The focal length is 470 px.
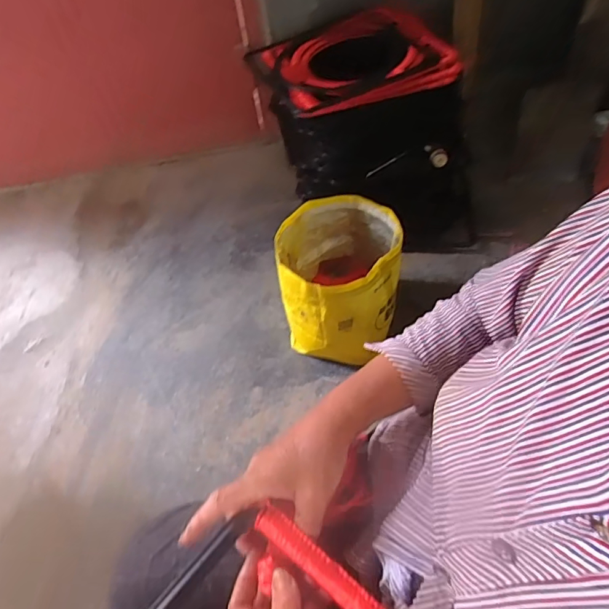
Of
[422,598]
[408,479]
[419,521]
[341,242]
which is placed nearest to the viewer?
[422,598]

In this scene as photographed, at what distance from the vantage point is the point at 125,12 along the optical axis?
114.4cm

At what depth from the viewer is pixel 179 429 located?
941mm

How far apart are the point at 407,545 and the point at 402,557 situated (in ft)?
0.037

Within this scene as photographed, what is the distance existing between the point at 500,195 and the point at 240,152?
733 millimetres

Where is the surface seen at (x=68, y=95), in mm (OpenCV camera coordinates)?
(-666, -589, 1336)

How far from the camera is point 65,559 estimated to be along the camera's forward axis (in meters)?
0.831

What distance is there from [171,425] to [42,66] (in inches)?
40.46

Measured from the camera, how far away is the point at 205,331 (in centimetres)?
107.1

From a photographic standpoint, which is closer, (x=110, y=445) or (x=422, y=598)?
(x=422, y=598)

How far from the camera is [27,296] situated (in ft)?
3.958

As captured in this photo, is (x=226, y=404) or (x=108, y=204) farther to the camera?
(x=108, y=204)

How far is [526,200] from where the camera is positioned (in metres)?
1.256

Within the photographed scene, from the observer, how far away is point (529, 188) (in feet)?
4.065

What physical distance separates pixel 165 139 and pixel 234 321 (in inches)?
28.16

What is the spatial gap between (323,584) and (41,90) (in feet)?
4.758

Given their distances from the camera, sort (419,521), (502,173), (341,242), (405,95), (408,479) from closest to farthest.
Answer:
(419,521), (408,479), (405,95), (341,242), (502,173)

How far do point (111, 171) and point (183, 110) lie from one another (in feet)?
0.908

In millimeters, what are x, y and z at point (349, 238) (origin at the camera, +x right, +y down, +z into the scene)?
(96, -143, 1022)

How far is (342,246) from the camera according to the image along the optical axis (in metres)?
1.036

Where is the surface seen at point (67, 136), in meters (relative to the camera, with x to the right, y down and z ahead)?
(-0.714, -0.506, 1.429)

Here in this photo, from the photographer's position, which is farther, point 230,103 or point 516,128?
point 230,103

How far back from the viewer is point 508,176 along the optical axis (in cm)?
121.4
